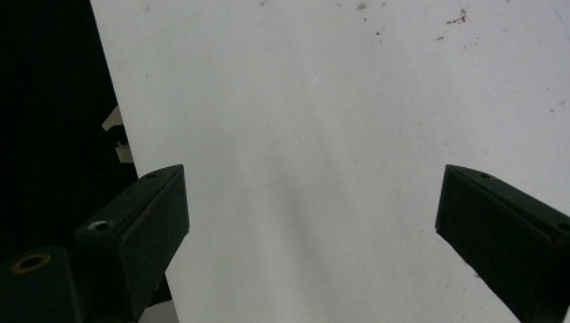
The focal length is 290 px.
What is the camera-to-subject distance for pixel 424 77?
0.19m

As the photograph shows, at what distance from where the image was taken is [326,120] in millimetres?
194

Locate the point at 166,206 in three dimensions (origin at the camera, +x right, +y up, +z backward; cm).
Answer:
(-3.4, -1.3, -8.3)

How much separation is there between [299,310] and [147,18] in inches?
8.98

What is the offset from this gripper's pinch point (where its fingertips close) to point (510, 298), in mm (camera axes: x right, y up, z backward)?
(44, -26, 44)

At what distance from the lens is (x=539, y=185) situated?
180 mm

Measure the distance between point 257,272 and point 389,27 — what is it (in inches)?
7.27

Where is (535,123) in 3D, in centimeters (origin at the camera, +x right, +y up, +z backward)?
(15.9, 2.4, -18.4)

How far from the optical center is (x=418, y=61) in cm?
19.3

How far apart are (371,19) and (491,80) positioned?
0.09 m

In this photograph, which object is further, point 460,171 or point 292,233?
point 292,233

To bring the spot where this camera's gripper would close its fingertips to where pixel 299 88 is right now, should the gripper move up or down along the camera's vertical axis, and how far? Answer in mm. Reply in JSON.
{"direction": "up", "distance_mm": 56}

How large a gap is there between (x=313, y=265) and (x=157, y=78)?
0.17 metres

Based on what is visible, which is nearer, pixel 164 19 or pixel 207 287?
pixel 207 287

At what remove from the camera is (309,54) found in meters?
0.20

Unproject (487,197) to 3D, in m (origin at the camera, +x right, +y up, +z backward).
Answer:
(0.052, -0.009, -0.075)

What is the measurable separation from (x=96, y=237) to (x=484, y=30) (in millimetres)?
240

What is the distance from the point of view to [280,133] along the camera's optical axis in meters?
0.20

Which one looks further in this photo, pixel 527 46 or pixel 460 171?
pixel 527 46

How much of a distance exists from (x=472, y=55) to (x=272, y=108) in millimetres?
137

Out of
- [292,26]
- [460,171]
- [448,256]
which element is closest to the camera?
[460,171]

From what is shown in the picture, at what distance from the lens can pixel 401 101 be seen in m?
0.19

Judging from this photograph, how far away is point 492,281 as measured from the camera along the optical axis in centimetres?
7.4

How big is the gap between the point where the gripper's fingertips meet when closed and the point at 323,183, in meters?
0.08

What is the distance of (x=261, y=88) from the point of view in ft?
0.66

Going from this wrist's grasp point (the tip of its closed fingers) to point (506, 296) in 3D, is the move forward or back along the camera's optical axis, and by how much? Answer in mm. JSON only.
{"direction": "back", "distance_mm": 43}

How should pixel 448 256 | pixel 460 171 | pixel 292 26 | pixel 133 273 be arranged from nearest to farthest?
pixel 133 273 < pixel 460 171 < pixel 448 256 < pixel 292 26
